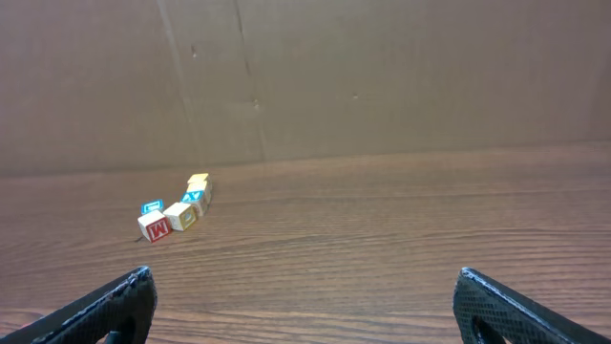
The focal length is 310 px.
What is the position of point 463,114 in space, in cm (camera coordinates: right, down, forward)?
(29.5, -10.4, 56.5)

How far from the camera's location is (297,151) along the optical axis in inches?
25.02

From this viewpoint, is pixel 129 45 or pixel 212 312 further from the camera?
pixel 129 45

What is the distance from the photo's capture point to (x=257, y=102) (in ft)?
1.978

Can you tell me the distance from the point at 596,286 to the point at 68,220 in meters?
0.721

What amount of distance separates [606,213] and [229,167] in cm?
59.6

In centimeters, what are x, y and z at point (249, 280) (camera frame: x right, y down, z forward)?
(-6.0, 12.4, 35.1)

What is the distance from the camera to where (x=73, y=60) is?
616 millimetres

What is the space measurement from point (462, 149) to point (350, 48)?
0.943ft

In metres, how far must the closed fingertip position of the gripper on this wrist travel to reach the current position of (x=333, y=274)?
0.265

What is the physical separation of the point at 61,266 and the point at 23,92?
47.8 centimetres

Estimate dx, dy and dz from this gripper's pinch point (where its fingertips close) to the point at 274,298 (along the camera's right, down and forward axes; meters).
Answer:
(-0.029, 0.099, 0.230)

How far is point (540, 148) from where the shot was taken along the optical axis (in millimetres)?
556

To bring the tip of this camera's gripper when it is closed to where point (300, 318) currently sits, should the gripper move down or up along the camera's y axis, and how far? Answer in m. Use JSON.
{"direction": "down", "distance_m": 0.108}

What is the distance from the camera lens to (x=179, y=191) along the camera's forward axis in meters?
0.579

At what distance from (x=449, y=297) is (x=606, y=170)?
0.380m

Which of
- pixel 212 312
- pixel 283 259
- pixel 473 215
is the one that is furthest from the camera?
pixel 473 215

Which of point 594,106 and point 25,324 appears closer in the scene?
point 25,324

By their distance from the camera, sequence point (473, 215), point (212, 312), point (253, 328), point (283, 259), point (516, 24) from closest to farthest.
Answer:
point (253, 328) → point (212, 312) → point (283, 259) → point (473, 215) → point (516, 24)

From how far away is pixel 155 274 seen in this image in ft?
1.243

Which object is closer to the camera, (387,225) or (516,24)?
(387,225)

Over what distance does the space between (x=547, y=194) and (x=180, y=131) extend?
64.8cm

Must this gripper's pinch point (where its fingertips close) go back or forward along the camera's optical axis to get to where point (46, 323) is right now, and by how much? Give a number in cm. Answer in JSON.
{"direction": "back", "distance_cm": 3.4}

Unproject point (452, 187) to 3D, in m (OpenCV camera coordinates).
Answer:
(0.229, 0.026, 0.473)

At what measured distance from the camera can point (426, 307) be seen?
0.292 m

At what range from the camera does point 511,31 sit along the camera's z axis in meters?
0.498

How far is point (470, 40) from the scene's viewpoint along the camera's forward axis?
0.512m
